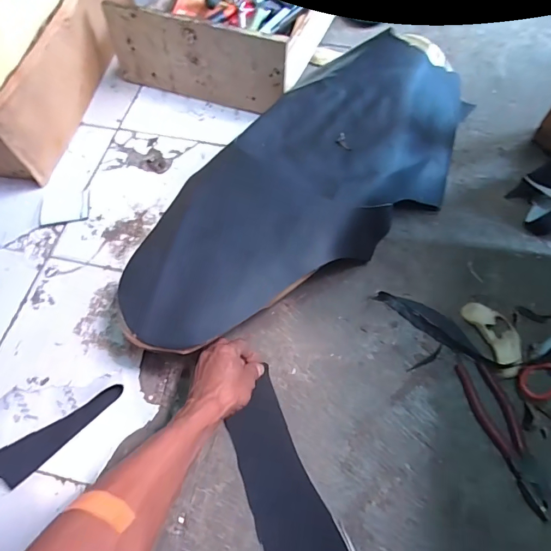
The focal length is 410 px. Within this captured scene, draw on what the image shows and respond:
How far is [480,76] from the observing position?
83.6 centimetres

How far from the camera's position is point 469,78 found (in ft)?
2.739

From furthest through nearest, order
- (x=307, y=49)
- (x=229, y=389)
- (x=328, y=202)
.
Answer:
(x=307, y=49) > (x=328, y=202) > (x=229, y=389)

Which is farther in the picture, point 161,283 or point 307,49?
point 307,49

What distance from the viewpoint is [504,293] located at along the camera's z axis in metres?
0.627

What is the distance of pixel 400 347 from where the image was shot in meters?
0.594

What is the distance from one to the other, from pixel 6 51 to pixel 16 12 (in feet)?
0.201

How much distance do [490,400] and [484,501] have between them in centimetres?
12.5

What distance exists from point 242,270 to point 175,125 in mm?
430

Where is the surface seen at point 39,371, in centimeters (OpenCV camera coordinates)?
(-34.0, 13.8, 58.3)

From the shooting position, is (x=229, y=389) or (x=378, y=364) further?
(x=378, y=364)

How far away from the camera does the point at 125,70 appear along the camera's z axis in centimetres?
81.7

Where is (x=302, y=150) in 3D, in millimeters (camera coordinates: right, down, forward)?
(41, -190, 617)

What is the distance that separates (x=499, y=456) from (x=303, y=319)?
1.025 ft

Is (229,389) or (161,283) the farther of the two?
(161,283)

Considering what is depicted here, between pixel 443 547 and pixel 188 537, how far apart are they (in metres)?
0.304

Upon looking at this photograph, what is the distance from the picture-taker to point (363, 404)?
22.05 inches

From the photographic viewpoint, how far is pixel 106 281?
647 mm

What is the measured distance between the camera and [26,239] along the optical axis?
0.690 metres

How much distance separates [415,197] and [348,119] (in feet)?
0.535

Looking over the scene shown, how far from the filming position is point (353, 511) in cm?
50.1

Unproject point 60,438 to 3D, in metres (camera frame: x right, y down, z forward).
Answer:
(-0.286, 0.217, 0.539)

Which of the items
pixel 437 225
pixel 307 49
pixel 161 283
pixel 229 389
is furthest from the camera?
pixel 307 49
